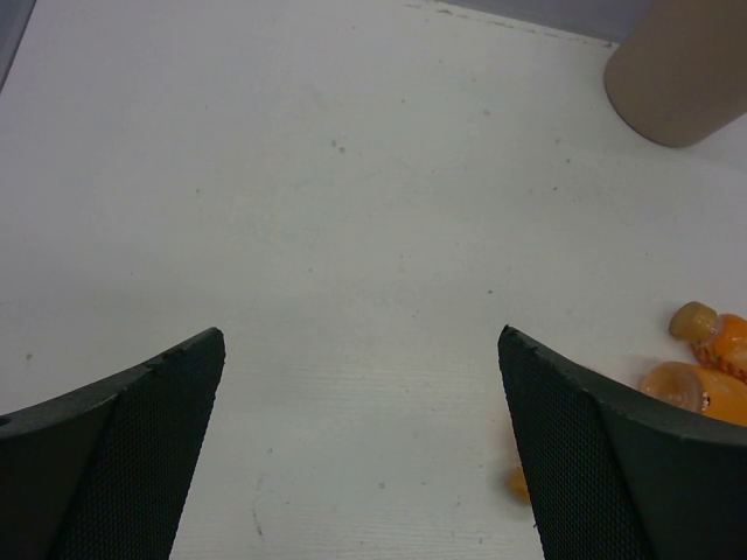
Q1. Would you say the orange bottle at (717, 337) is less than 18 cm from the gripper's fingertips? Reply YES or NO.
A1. NO

